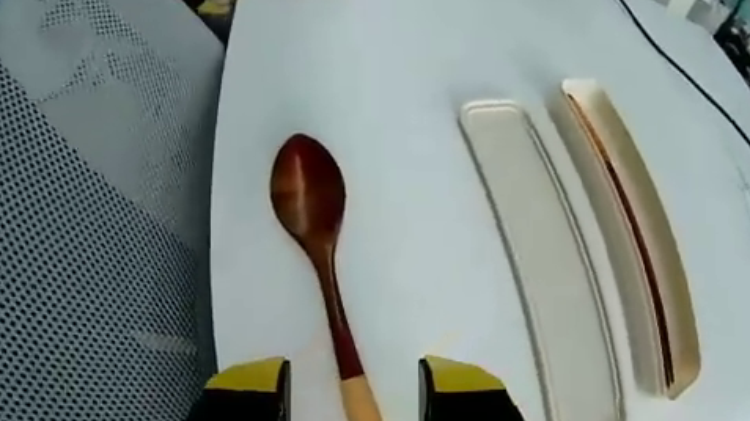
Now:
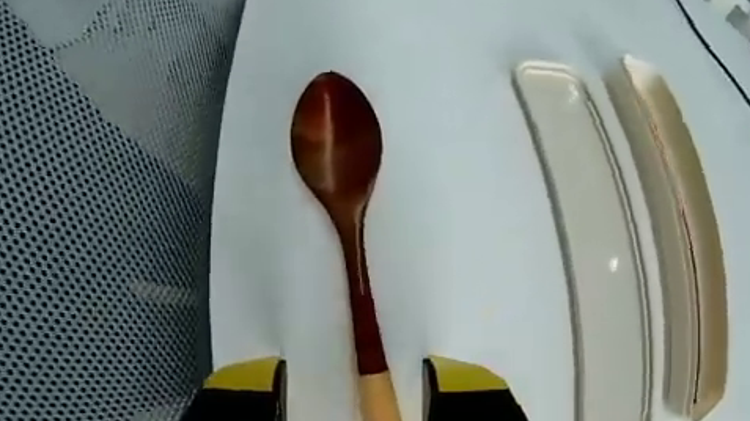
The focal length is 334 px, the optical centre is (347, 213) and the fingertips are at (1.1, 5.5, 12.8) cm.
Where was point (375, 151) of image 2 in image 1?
[339, 196]
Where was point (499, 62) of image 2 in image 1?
[445, 105]
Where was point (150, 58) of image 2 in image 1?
[133, 114]
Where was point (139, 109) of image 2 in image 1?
[127, 165]
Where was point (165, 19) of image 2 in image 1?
[144, 76]
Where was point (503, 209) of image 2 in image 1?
[454, 238]
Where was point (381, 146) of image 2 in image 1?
[344, 191]
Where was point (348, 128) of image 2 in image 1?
[315, 178]
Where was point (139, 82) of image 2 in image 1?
[125, 138]
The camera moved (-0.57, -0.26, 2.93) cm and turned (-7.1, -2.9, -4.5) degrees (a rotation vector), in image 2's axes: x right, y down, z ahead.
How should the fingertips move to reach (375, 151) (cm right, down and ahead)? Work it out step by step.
Match in image 1: (339, 196)
Lens distortion: small
With the camera's turn undone = (339, 196) rotated by (7.1, 2.9, 4.5) degrees = (359, 154)
Parallax in x = 359 - 375 = -16 px
Pixels from centre = 359 - 347 = 12 px
Depth = (focal length * move right - pixels from centre * move ahead) / parallax = (334 * (-0.57) - 12 * 2.93) / (-16) = (-190.38 - 35.16) / (-16) = -225.54 / (-16) = 14.1 cm
Right of the camera = (x - centre x) * depth / focal length = (375 - 347) * 14.1 / 334 = 1.2 cm
Down from the camera = (y - centre y) * depth / focal length = (151 - 213) * 14.1 / 334 = -2.6 cm
Offset = (right, down, depth) - fingertips = (1.2, -2.6, 14.1) - (1.1, 5.5, 12.8) = (0.1, -8.1, 1.3) cm
Between the fingers? no
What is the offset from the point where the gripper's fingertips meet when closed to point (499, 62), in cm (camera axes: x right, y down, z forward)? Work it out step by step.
Match in image 1: (445, 105)
Lens distortion: too large to triangulate
Estimated depth ~ 17.0 cm
Right of the camera ~ 9.1 cm
Down from the camera ~ -9.1 cm
Offset = (right, down, depth) - fingertips = (9.1, -9.1, 17.0) - (1.1, 5.5, 12.8) = (8.0, -14.6, 4.2) cm
Between the fingers? no
